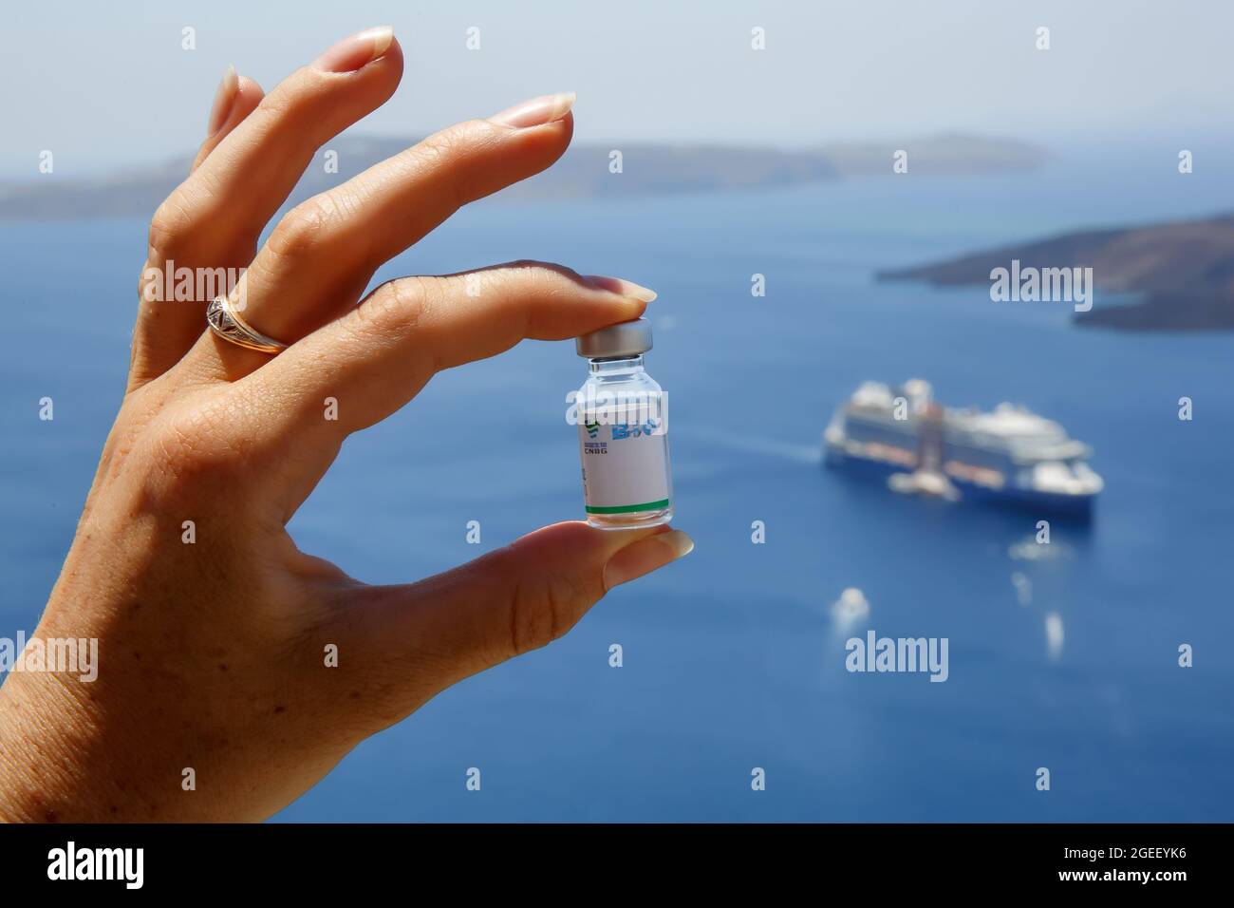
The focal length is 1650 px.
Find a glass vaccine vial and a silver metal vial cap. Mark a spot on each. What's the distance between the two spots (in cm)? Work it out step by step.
Glass vaccine vial: at (622, 430), depth ≈ 29.0 cm
Silver metal vial cap: at (616, 341), depth ≈ 28.4 cm
Offset across the image ≈ 1.5 cm
Depth offset = 29.0 − 28.4 = 0.6 cm
Total distance = √(offset across the image² + depth offset²) = √(1.5² + 0.6²) = 1.6 cm
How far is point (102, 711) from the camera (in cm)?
24.8
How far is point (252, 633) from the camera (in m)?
0.250
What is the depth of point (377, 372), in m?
0.246
